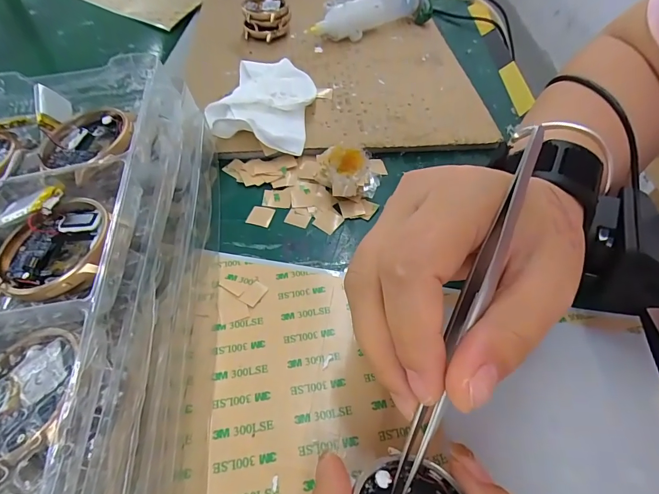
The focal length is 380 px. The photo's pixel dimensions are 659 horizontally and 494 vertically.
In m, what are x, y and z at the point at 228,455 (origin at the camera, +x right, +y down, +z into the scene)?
(-0.043, 0.090, 0.164)

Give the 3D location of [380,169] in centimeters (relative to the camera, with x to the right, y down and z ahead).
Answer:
(3.7, -5.6, 27.7)

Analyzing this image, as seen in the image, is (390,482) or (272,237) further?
(272,237)

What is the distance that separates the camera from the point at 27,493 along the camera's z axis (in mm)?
104

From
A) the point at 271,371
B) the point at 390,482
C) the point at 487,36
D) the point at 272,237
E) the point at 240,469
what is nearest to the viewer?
the point at 390,482

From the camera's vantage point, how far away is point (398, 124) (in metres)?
0.297

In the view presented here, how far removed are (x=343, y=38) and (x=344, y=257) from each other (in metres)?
0.261

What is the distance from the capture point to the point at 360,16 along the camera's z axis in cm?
37.2

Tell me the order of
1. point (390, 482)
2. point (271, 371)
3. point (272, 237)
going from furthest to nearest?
point (272, 237) → point (271, 371) → point (390, 482)

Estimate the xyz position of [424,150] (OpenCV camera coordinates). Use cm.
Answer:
(7.2, -7.3, 29.0)

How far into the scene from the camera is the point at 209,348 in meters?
0.193

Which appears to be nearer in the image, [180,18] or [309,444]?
[309,444]

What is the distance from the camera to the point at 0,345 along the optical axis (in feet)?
0.432

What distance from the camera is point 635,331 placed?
0.202 meters

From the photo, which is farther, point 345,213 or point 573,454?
point 345,213

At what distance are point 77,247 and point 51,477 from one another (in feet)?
0.272

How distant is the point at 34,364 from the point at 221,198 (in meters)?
0.150

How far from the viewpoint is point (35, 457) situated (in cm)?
11.0

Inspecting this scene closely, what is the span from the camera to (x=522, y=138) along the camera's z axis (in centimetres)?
22.8

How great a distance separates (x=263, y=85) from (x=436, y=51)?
181 mm

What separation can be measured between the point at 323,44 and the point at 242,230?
243mm

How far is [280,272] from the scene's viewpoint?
0.222m

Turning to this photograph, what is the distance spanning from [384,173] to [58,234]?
19.8cm
